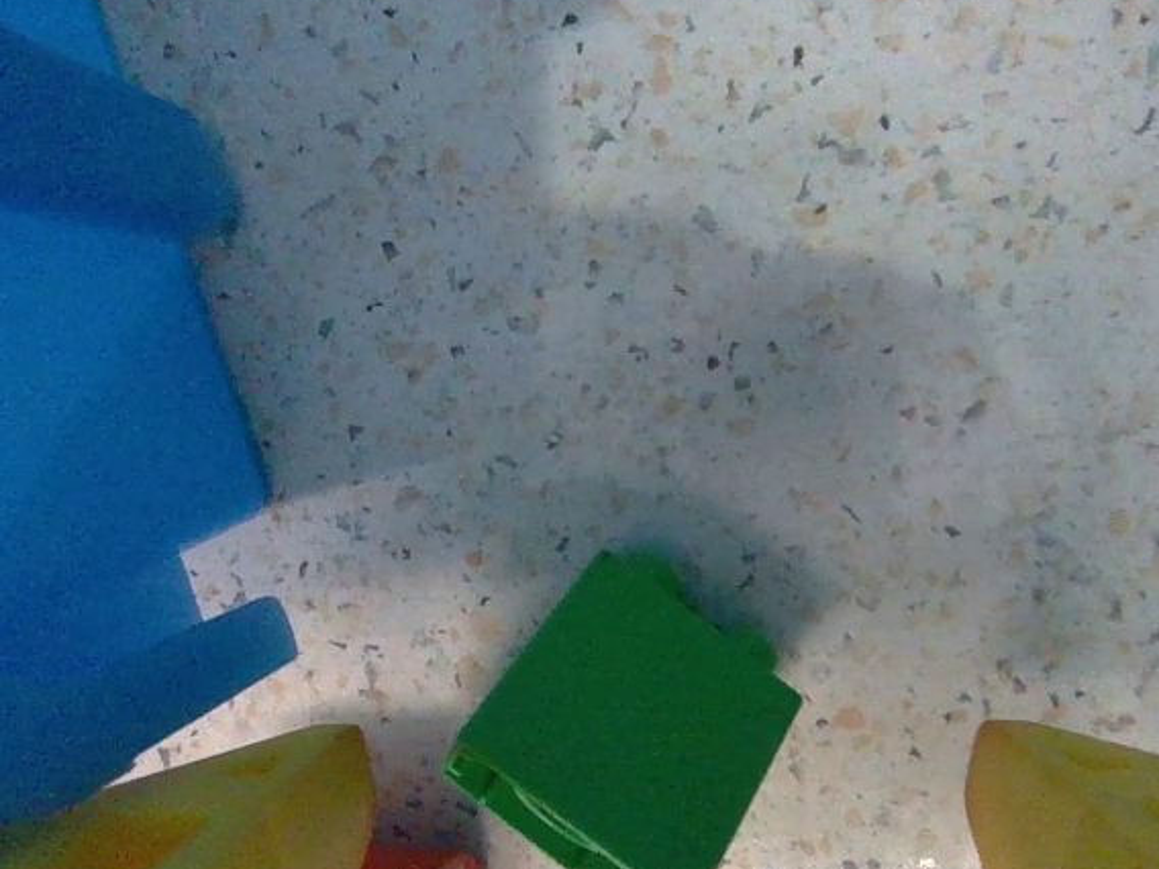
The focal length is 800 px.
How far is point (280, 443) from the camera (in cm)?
11.9
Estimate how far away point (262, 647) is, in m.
0.100
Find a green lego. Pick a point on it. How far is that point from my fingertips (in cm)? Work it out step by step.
Where the fingertips would meet: pixel (667, 763), depth ≈ 9.3 cm
Green lego: pixel (623, 745), depth ≈ 9.1 cm
Ahead = object depth - fingertip depth = 9.1 - 9.3 = -0.2 cm
Right of the fingertips ≈ -0.5 cm
Down from the fingertips ≈ -0.3 cm
Total distance = √(ahead² + right² + down²) = √((-0.2)² + (-0.5)² + (-0.3)²) = 0.6 cm
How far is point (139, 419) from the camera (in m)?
0.096
